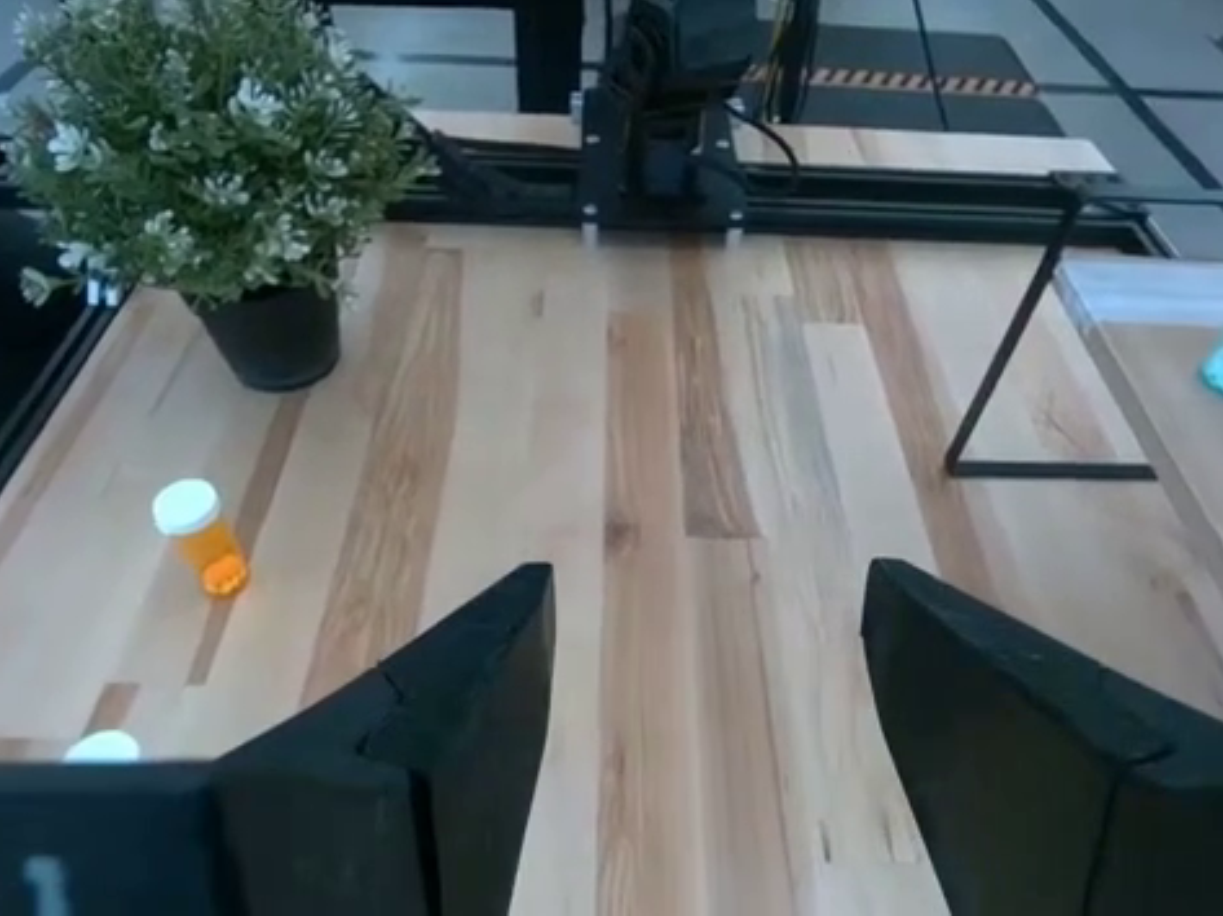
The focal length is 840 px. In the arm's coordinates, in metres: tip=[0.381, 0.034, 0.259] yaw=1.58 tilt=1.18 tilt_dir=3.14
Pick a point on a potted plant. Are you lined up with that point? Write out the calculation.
Potted plant: at (213, 151)
Going straight down, the gripper lands: below the picture
Error right in the picture ≈ -0.192 m
Error up in the picture ≈ 0.292 m
Picture right, in the arm's axes = (cos(yaw), sin(yaw)) = (cos(1.58), sin(1.58)) = (-0.009, 1.000)
Picture up, in the arm's axes = (-sin(yaw), cos(yaw)) = (-1.000, -0.009)
Move = error right · picture right + error up · picture up = -0.192 · (-0.009, 1.000) + 0.292 · (-1.000, -0.009) = (-0.290, -0.195) m
Target = tip + move = (0.381, 0.034) + (-0.290, -0.195) = (0.091, -0.161) m
Length of the move = √((-0.290)² + (-0.195)²) = 0.349 m
Lined up (within 0.02 m)? 0.349 ≥ 0.02, so no
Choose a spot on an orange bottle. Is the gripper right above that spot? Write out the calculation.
Orange bottle: at (190, 518)
Going straight down, the gripper lands: below the picture
Error right in the picture ≈ -0.199 m
Error up in the picture ≈ 0.181 m
Picture right, in the arm's axes = (cos(yaw), sin(yaw)) = (cos(1.58), sin(1.58)) = (-0.009, 1.000)
Picture up, in the arm's axes = (-sin(yaw), cos(yaw)) = (-1.000, -0.009)
Move = error right · picture right + error up · picture up = -0.199 · (-0.009, 1.000) + 0.181 · (-1.000, -0.009) = (-0.179, -0.201) m
Target = tip + move = (0.381, 0.034) + (-0.179, -0.201) = (0.202, -0.167) m
Length of the move = √((-0.179)² + (-0.201)²) = 0.269 m
Lined up (within 0.02 m)? 0.269 ≥ 0.02, so no
